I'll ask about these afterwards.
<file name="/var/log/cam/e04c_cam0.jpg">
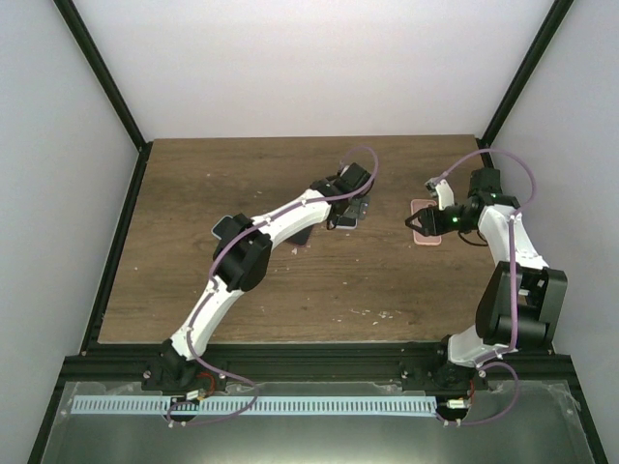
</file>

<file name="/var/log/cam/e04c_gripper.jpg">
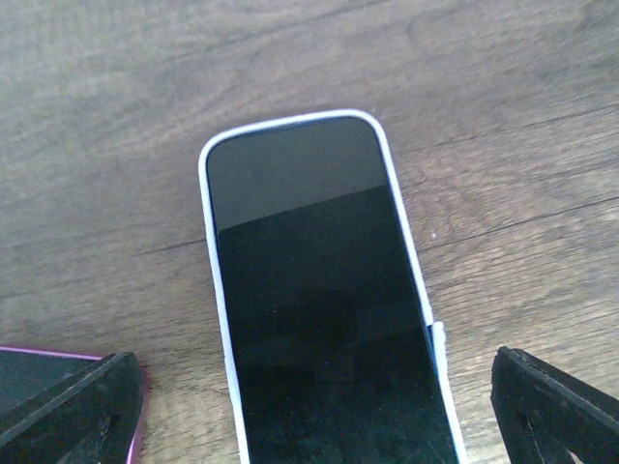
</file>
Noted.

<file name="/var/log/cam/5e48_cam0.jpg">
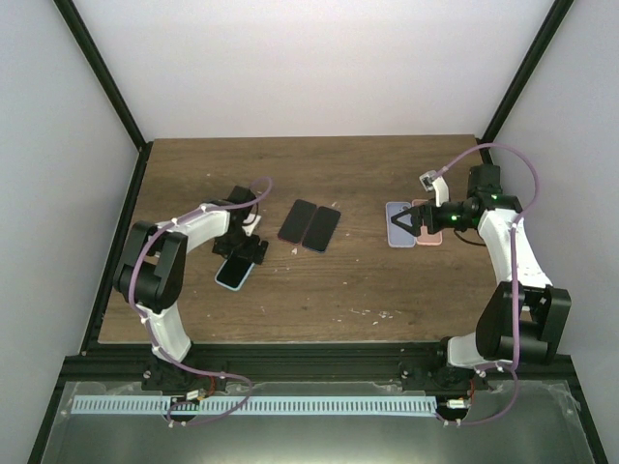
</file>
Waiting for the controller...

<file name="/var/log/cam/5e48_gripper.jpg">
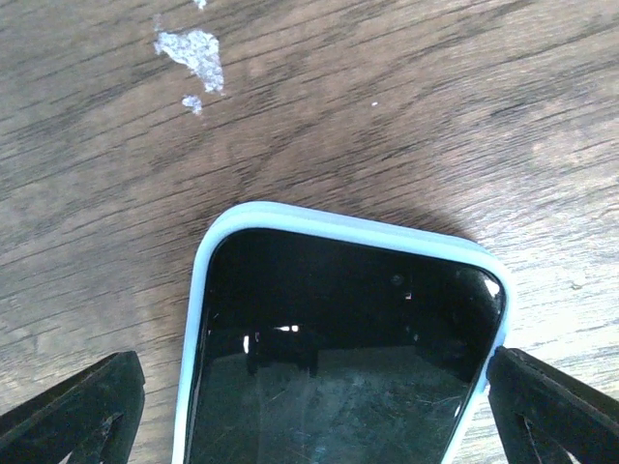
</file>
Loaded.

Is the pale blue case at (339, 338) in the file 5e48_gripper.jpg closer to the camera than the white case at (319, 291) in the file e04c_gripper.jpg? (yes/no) yes
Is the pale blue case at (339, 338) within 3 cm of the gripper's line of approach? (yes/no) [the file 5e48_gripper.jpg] yes
